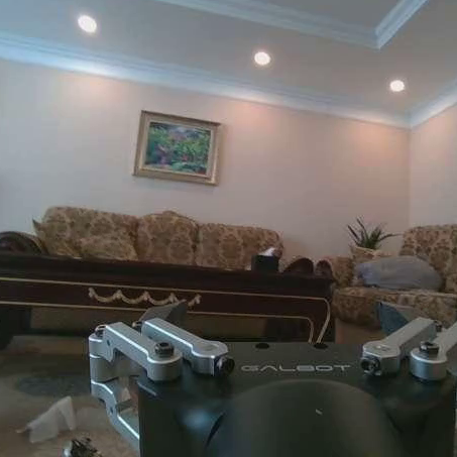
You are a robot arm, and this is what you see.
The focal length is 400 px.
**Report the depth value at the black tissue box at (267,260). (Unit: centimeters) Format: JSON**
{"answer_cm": 203.9}

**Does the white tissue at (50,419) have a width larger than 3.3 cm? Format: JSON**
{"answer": true}

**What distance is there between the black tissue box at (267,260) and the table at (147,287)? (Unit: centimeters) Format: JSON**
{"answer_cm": 62.4}

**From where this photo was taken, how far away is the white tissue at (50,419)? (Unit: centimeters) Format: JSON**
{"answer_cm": 110.5}

